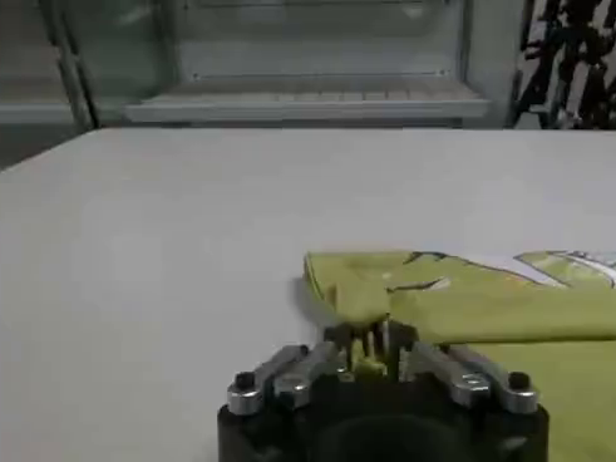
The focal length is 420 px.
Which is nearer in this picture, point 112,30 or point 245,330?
point 245,330

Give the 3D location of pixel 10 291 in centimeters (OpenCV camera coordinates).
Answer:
(-19.5, 4.0, 28.9)

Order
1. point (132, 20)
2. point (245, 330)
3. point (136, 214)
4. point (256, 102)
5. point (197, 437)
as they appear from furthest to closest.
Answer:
point (132, 20), point (256, 102), point (136, 214), point (245, 330), point (197, 437)

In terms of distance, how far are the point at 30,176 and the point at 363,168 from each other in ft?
1.218

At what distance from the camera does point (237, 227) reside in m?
0.328

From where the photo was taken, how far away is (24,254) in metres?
0.331

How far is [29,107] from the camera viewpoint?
103.3 cm

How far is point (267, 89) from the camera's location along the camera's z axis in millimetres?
1108

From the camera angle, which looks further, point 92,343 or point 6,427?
point 92,343

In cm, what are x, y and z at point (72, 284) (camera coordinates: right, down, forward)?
(-15.5, 3.5, 28.7)

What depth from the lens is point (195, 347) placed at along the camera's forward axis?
8.71 inches

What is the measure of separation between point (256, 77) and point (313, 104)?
0.356 meters

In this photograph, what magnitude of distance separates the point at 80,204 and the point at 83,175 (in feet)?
0.278

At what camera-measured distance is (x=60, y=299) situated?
0.895ft

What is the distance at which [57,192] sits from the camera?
437 millimetres

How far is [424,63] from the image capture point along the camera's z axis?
48.28 inches

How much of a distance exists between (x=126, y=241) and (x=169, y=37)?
1168 millimetres

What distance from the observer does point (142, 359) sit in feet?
0.716

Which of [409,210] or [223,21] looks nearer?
[409,210]

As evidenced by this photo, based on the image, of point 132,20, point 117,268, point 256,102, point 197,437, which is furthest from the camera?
point 132,20

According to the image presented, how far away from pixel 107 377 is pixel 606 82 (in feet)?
4.071

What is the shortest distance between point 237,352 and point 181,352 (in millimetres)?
30

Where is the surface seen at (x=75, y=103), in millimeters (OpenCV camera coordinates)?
(-503, -277, 948)
